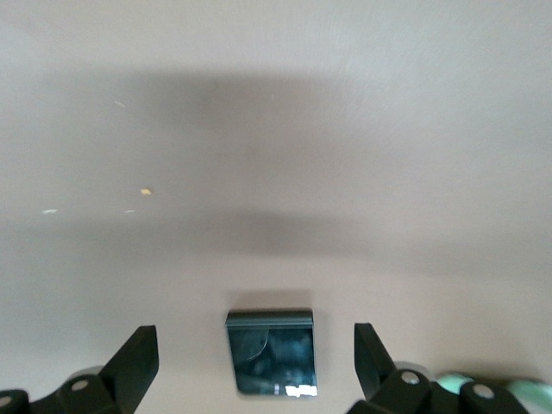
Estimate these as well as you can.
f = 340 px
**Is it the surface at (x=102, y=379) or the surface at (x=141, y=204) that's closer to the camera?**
surface at (x=102, y=379)

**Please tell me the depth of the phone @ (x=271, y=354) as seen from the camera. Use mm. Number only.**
286

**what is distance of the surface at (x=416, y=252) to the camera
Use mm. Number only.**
255

